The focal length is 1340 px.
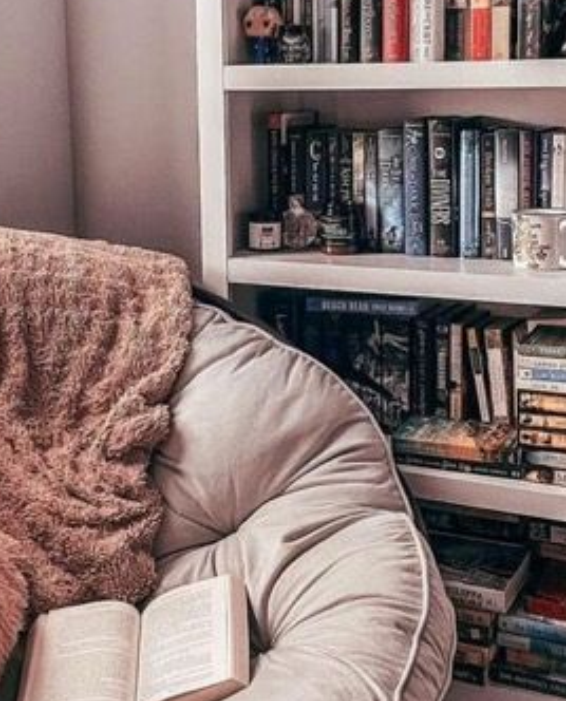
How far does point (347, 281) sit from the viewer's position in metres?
2.23

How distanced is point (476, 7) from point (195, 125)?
73 cm

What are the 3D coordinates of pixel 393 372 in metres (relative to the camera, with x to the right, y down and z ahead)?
(0.20, 0.04, 2.38)

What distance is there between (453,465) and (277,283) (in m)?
0.43

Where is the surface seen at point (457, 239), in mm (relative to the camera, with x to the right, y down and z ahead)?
(298, -190, 2283)

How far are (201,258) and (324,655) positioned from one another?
105cm

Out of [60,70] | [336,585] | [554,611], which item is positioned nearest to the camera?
[336,585]

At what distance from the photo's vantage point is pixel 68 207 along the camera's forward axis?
287 centimetres

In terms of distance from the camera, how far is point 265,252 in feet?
7.76

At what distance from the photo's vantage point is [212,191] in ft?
7.66

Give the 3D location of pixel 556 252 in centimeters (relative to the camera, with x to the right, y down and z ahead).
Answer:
(43, -16, 212)

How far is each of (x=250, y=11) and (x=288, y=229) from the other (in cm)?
39

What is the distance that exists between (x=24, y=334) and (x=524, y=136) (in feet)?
2.88

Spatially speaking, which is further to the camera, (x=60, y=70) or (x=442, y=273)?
(x=60, y=70)

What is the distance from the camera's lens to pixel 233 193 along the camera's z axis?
2339 millimetres

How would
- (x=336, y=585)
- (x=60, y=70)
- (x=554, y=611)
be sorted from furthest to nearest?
1. (x=60, y=70)
2. (x=554, y=611)
3. (x=336, y=585)

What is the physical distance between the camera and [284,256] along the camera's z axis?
7.66 feet

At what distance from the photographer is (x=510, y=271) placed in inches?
84.6

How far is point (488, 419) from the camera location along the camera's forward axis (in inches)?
90.7

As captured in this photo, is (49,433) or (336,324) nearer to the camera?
(49,433)

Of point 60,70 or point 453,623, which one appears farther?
point 60,70

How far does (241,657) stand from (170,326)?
0.57 meters

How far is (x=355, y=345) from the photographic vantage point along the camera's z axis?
240 centimetres
